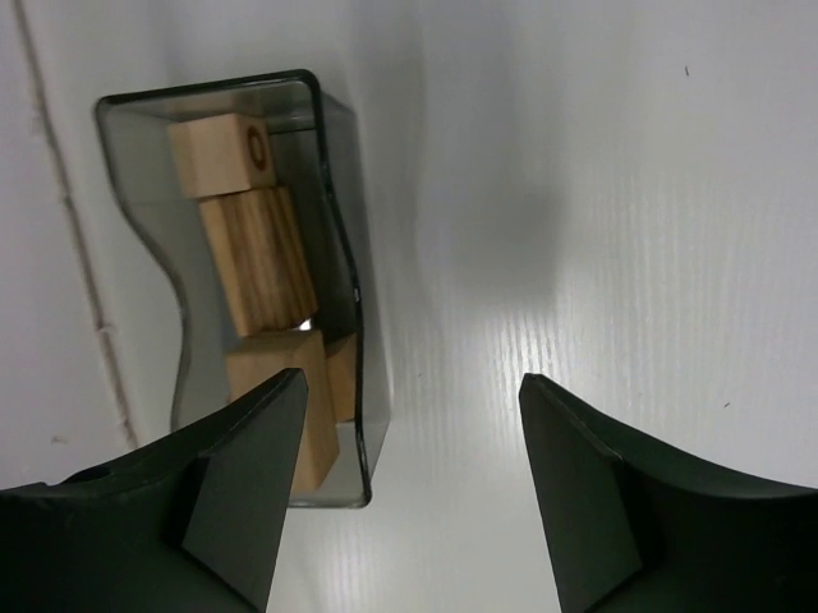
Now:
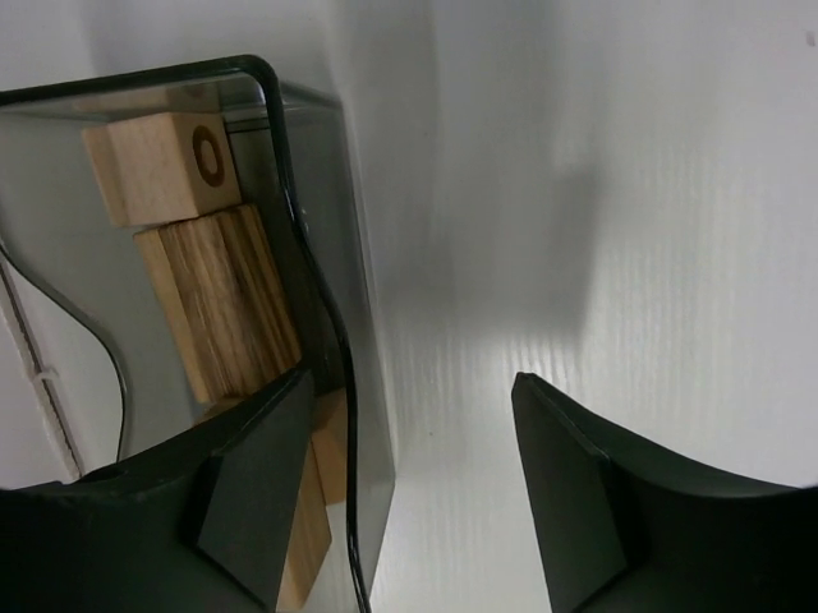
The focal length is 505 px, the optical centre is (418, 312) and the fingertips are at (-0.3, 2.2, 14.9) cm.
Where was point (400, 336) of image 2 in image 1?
[396, 295]
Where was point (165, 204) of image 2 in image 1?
[225, 180]
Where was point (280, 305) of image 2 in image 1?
[303, 265]
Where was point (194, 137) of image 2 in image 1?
[248, 133]
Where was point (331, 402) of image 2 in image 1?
[343, 340]
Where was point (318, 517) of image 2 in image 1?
[330, 429]
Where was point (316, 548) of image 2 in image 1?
[329, 451]
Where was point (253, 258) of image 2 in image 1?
[286, 226]
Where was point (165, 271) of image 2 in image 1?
[221, 231]
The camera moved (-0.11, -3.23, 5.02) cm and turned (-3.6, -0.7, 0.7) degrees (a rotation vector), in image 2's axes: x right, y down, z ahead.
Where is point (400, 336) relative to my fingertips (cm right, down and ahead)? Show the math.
Match in image 1: (396, 295)
Lens distortion: small
Without the rotation = (396, 295) rotated by (3.6, 0.7, -0.7) degrees = (402, 263)
Parallax in y = 263 - 336 = -73 px
Pixels from centre = 263 - 312 = -49 px
Depth = (focal length * move down - pixels from centre * move ahead) / parallax = (505 * (-3.23) - (-49) * 5.02) / (-73) = (-1631.15 - (-245.98)) / (-73) = -1385.17 / (-73) = 19.0 cm
Right of the camera = (x - centre x) * depth / focal length = (400 - 418) * 19.0 / 505 = -0.7 cm
Down from the camera = (y - centre y) * depth / focal length = (336 - 312) * 19.0 / 505 = 0.9 cm
Offset = (right, down, depth) - fingertips = (-0.7, 0.9, 19.0) - (-0.3, 2.2, 14.9) = (-0.4, -1.3, 4.1) cm
Between the fingers? no
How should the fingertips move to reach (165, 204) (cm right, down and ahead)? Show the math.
Match in image 1: (225, 180)
Lens distortion: small
Without the rotation = (225, 180) rotated by (3.6, 0.7, -0.7) degrees = (227, 149)
Parallax in x = 227 - 165 = 62 px
Pixels from centre = 227 - 418 = -191 px
Depth = (focal length * move right - pixels from centre * move ahead) / parallax = (505 * (-0.11) - (-191) * 5.02) / 62 = (-55.55 - (-958.82)) / 62 = 903.27 / 62 = 14.6 cm
Right of the camera = (x - centre x) * depth / focal length = (165 - 418) * 14.6 / 505 = -7.3 cm
Down from the camera = (y - centre y) * depth / focal length = (204 - 312) * 14.6 / 505 = -3.1 cm
Offset = (right, down, depth) - fingertips = (-7.3, -3.1, 14.6) - (-0.3, 2.2, 14.9) = (-7.0, -5.3, -0.3) cm
Between the fingers? no
